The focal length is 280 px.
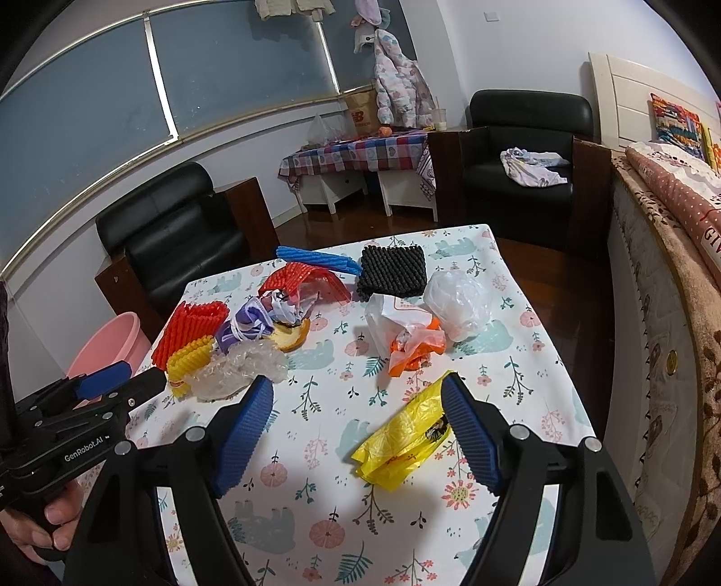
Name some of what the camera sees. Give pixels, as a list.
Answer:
- puffy clear bag (459, 302)

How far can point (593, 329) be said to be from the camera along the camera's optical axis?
2.281ft

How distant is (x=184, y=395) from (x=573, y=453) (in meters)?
0.333

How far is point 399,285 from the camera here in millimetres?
294

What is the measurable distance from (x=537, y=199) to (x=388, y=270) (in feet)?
3.403

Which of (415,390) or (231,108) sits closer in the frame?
(415,390)

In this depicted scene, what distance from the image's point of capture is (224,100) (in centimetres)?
140.7

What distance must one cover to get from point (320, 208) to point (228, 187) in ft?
3.700

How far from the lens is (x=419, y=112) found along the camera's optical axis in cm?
152.4

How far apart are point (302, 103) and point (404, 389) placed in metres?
2.461

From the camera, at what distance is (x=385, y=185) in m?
1.620

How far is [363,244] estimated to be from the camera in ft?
1.298

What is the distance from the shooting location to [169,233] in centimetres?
126.6

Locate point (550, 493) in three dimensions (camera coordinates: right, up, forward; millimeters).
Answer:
(120, -117, 112)

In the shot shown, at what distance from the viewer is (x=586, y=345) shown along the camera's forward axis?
0.669 metres

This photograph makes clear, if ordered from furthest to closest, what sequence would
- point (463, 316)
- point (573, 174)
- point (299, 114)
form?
point (299, 114)
point (573, 174)
point (463, 316)

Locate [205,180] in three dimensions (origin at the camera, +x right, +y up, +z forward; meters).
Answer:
(-0.959, 0.791, 1.418)

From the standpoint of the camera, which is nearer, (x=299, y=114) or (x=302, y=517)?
(x=302, y=517)
